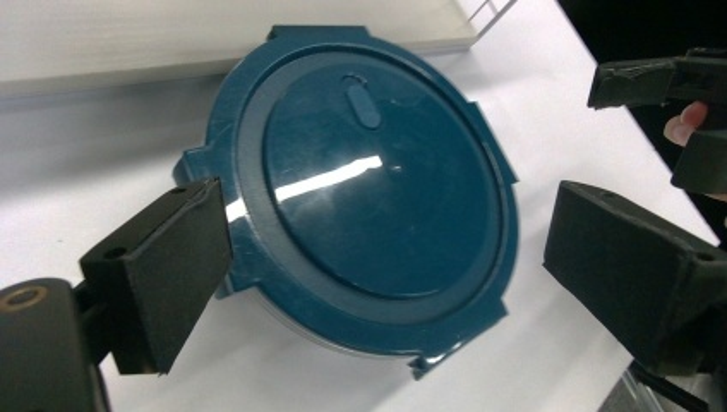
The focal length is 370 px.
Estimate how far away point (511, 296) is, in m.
0.26
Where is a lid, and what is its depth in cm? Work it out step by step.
Location: (378, 181)
Opposite edges: (208, 127), (515, 260)
Span in pixels = sqrt((515 - 208)^2 + (260 - 127)^2) = 335 px
Physical span ≈ 14.2 cm
Distance = focal length * physical span / span in pixels = 370 * 14.2 / 335 = 15.7 cm
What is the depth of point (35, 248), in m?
0.15
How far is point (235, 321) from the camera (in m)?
0.17
